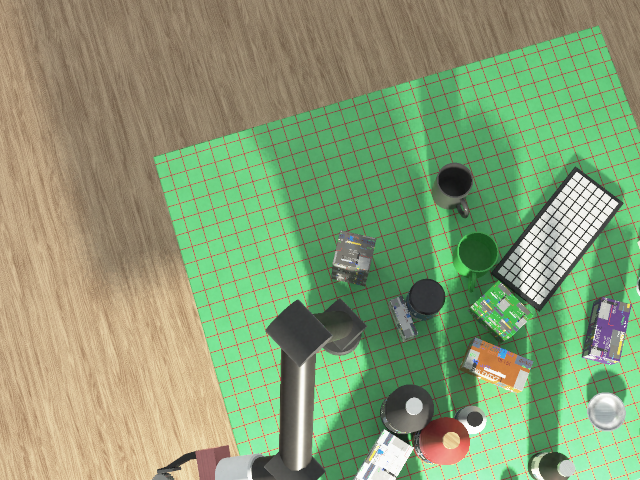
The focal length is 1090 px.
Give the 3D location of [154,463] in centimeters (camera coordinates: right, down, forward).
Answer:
(-44.4, 60.0, 293.7)

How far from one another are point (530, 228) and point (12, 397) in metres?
1.501

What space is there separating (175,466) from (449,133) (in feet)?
3.114

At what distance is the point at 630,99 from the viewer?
314.2 centimetres

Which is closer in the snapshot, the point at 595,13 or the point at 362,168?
the point at 362,168

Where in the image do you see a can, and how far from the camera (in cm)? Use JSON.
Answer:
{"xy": [425, 299], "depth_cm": 220.9}

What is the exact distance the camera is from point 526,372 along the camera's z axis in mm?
2216

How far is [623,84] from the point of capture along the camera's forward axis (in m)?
3.151

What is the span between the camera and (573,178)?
2358 mm

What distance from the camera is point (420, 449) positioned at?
2.107 m

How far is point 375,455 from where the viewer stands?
2.190 meters

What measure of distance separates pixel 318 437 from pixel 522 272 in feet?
1.810

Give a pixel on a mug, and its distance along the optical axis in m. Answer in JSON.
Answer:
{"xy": [475, 256], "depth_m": 2.335}

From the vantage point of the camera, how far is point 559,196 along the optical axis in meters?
2.348

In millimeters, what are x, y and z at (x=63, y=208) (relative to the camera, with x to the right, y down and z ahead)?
(-720, -88, 3073)

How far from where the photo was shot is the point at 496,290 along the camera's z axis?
2.179m

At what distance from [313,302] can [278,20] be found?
116.6 cm

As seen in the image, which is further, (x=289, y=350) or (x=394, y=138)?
(x=394, y=138)

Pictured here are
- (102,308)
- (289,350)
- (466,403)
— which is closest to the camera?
(289,350)
